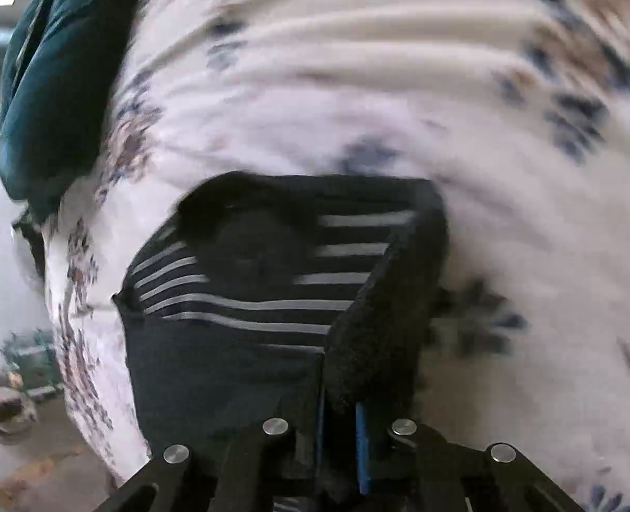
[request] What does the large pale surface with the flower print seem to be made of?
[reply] It seems to be made of soft woven fabric.
[request] From the camera's point of view, which is nearer: point column 247, row 318 or point column 549, row 291?
[reply] point column 549, row 291
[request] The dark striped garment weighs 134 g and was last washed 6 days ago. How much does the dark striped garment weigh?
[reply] 134 g
[request] Please tell me the depth of the striped garment seen at column 236, row 291 as seen from the camera.
[reply] 24 centimetres
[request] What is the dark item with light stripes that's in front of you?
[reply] It is a folded piece of clothing.
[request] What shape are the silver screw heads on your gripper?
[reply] They are round.
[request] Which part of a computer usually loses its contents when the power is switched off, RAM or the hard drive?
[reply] RAM
